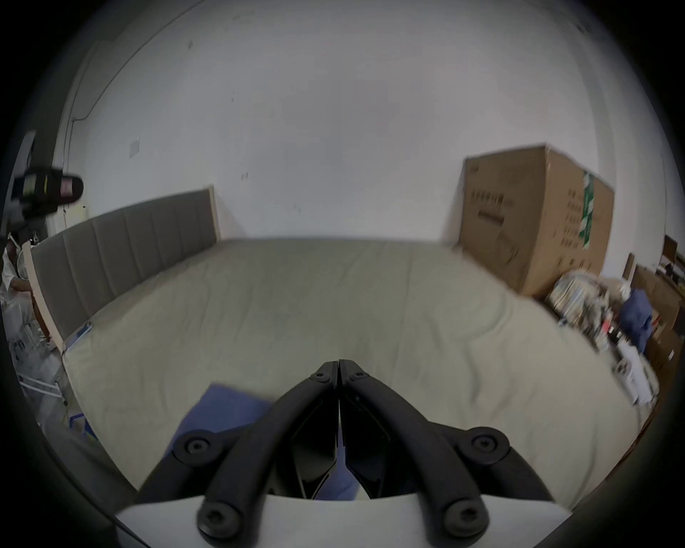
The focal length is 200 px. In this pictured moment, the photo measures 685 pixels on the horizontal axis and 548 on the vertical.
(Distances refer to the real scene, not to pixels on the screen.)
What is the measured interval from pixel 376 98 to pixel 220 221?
3.968 ft

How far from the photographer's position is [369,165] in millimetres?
951

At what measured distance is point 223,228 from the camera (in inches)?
47.12

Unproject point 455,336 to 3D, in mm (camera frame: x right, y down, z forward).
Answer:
(232, 129, 366)

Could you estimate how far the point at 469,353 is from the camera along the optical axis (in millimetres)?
321

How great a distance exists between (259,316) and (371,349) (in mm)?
265

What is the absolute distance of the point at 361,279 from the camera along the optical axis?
617 millimetres

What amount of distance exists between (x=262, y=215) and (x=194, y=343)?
950 mm

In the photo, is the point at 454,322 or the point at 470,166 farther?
the point at 470,166

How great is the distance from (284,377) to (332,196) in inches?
37.54

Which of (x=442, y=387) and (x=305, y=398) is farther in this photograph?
(x=442, y=387)

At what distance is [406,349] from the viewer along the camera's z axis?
0.347 metres

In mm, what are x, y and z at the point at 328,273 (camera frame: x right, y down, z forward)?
(-48, -3, 660)

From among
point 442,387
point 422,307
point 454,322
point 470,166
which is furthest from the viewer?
point 470,166

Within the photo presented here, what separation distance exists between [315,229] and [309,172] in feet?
1.058

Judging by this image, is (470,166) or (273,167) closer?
(470,166)

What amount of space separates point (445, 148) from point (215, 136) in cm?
138.2

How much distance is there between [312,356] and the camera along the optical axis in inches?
13.25

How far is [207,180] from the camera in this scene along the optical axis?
1.067m

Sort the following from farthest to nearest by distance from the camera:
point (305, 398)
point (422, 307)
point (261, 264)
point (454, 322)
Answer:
1. point (261, 264)
2. point (422, 307)
3. point (454, 322)
4. point (305, 398)

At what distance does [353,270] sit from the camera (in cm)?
67.7

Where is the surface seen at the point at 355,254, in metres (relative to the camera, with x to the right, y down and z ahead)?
(0.054, -0.084, 0.829)

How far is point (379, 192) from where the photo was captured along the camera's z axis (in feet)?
3.291
